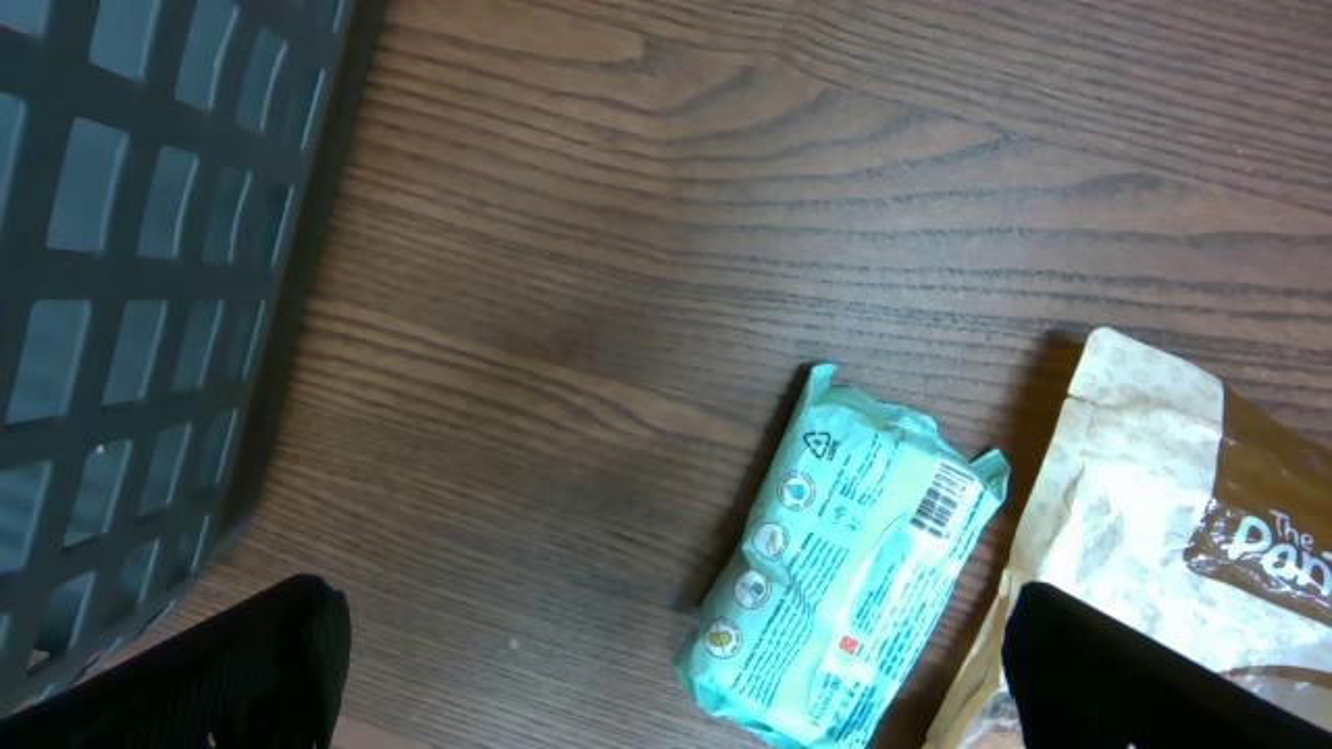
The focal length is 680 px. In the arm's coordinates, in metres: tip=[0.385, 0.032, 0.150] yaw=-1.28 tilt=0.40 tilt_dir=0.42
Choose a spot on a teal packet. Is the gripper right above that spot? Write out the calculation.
Teal packet: pixel (877, 502)
Spot straight below the gripper: (689, 442)
Gap right in the image: about 0.064 m
Gap up in the image: about -0.016 m
Image right, in the arm's axes = (cos(yaw), sin(yaw)) = (cos(-1.28), sin(-1.28)) = (0.287, -0.958)
Image up, in the arm's axes = (-sin(yaw), cos(yaw)) = (0.958, 0.287)
Move = gap right * image right + gap up * image up = 0.064 * (0.287, -0.958) + (-0.016) * (0.958, 0.287) = (0.003, -0.066) m
Goal = tip + move = (0.385, 0.032) + (0.003, -0.066) = (0.388, -0.034) m
Length of the move = sqrt(0.003^2 + (-0.066)^2) = 0.066 m
Lined up (within 0.02 m)? 0.066 >= 0.02, so no
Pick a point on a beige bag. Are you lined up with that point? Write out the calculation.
Beige bag: pixel (1176, 517)
Spot straight below the gripper: (689, 442)
Gap right in the image: about 0.146 m
Gap up in the image: about -0.012 m
Image right, in the arm's axes = (cos(yaw), sin(yaw)) = (cos(-1.28), sin(-1.28)) = (0.287, -0.958)
Image up, in the arm's axes = (-sin(yaw), cos(yaw)) = (0.958, 0.287)
Move = gap right * image right + gap up * image up = 0.146 * (0.287, -0.958) + (-0.012) * (0.958, 0.287) = (0.030, -0.143) m
Goal = tip + move = (0.385, 0.032) + (0.030, -0.143) = (0.415, -0.111) m
Length of the move = sqrt(0.030^2 + (-0.143)^2) = 0.146 m
Lined up (within 0.02 m)? 0.146 >= 0.02, so no
